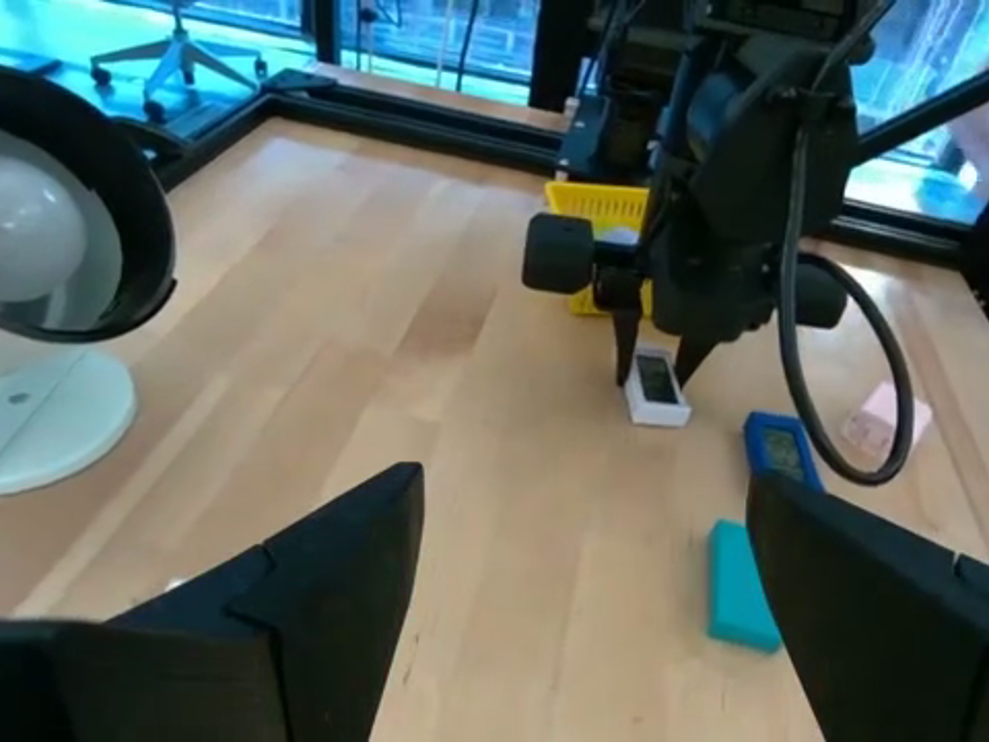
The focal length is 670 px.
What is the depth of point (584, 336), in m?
0.483
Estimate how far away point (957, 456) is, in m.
0.445
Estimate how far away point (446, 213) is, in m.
0.588
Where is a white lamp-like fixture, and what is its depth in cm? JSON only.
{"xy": [13, 217], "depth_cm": 25.8}
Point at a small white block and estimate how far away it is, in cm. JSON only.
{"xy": [654, 398], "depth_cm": 42.4}
